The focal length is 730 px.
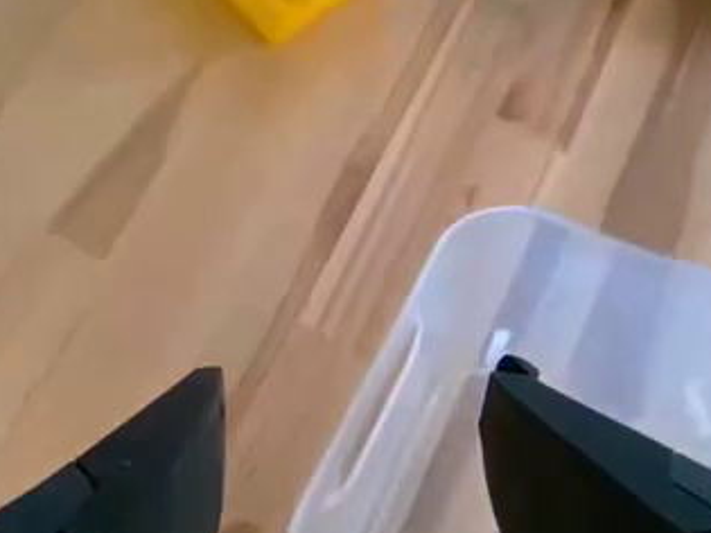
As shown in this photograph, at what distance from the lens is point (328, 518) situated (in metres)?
0.335

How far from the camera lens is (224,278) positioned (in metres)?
0.350

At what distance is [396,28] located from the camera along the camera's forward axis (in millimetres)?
406

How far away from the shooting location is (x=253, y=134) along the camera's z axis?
1.218 ft

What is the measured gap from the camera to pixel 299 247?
0.362 metres

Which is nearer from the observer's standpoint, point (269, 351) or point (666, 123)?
point (269, 351)

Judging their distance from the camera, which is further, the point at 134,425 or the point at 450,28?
the point at 450,28

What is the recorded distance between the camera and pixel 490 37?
1.372 ft

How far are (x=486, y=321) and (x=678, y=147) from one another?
0.517ft

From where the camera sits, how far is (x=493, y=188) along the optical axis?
0.395 meters

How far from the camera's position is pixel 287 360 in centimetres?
34.8

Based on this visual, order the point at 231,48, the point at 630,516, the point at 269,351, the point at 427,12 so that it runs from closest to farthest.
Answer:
the point at 630,516, the point at 269,351, the point at 231,48, the point at 427,12

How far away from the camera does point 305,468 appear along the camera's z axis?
1.108 feet

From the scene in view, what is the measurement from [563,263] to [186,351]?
0.199 m

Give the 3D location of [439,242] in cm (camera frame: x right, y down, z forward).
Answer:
(4.1, -1.2, 38.1)

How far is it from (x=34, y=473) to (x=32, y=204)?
12.4 centimetres

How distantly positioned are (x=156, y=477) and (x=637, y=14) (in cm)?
45.1

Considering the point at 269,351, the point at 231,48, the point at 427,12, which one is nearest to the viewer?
the point at 269,351

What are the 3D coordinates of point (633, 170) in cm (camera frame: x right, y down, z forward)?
(15.1, -5.3, 41.8)

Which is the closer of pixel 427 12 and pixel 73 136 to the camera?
pixel 73 136

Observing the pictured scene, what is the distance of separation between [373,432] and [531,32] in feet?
0.791

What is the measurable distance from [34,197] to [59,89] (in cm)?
5.8

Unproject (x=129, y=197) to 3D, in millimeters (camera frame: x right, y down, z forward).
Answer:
(-110, -33, 348)
